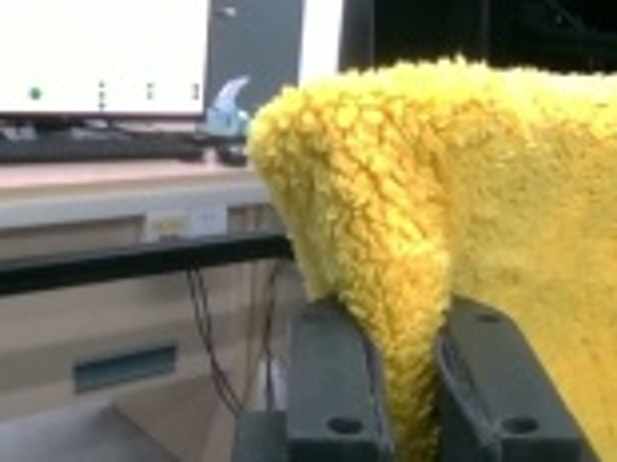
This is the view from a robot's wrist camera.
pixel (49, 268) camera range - 42.6 in.
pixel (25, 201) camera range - 53.4 in.
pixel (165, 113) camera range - 72.7 in.
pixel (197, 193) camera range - 60.3 in.
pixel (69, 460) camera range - 76.0 in.
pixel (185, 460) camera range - 76.6 in.
